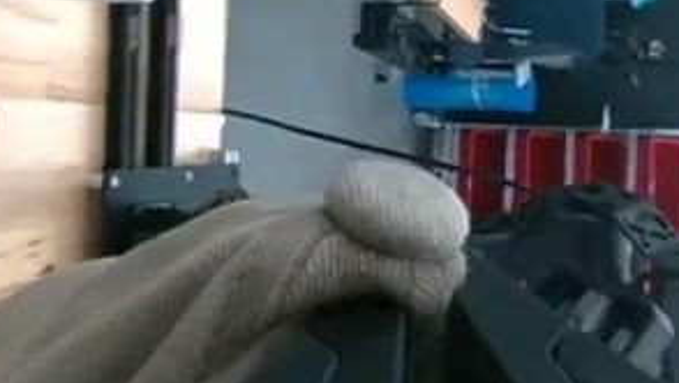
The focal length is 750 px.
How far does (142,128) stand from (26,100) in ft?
0.406

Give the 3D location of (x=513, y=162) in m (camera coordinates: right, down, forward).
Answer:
(1.057, -0.179, 4.530)

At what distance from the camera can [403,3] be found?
188.5 cm

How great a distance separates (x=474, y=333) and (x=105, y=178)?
564 mm

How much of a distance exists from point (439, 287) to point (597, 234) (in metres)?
0.479

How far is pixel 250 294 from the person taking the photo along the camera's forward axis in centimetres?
9.9

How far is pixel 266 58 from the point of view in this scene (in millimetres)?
2782

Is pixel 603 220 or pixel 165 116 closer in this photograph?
pixel 603 220

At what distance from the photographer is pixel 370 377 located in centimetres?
6.7

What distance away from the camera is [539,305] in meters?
0.082

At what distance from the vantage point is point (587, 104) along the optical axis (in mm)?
4461

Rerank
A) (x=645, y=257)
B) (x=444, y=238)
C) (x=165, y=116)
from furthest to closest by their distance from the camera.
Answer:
(x=165, y=116), (x=645, y=257), (x=444, y=238)

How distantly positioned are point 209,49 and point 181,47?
0.071m

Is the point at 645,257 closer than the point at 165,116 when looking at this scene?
Yes

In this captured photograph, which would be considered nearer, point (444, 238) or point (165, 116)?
point (444, 238)

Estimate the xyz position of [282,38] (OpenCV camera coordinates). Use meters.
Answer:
(-0.221, -0.600, 2.889)

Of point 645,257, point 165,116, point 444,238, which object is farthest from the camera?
point 165,116

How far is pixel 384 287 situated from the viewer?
3.41 inches

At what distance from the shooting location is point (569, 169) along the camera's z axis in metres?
4.454

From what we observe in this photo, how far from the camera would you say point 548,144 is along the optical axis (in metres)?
4.473

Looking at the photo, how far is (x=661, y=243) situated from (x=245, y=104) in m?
2.267

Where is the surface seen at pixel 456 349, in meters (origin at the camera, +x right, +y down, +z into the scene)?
(0.013, 0.017, 0.084)
